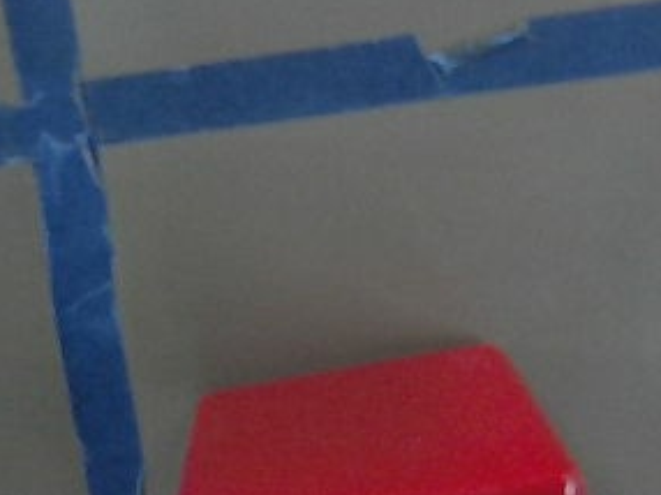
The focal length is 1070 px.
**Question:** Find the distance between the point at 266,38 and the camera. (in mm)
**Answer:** 159 mm

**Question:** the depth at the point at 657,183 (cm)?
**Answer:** 16.5 cm

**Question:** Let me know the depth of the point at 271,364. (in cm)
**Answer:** 16.9 cm

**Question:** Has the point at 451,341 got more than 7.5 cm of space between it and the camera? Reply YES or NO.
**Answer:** YES

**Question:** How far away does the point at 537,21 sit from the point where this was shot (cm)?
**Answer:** 15.9 cm

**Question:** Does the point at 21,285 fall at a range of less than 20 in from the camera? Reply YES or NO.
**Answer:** YES

